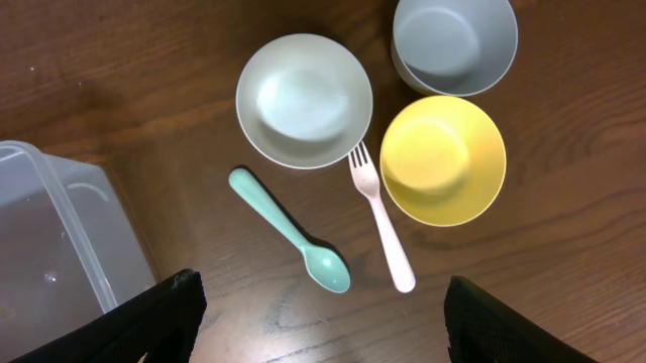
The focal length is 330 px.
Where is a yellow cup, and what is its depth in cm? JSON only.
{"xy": [442, 160], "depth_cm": 33.9}
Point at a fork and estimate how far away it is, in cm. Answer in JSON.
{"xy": [361, 166], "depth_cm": 33.1}
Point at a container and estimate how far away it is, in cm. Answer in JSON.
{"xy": [75, 270], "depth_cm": 31.2}
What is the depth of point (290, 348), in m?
0.326
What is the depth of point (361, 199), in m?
0.335
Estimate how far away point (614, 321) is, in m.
0.352
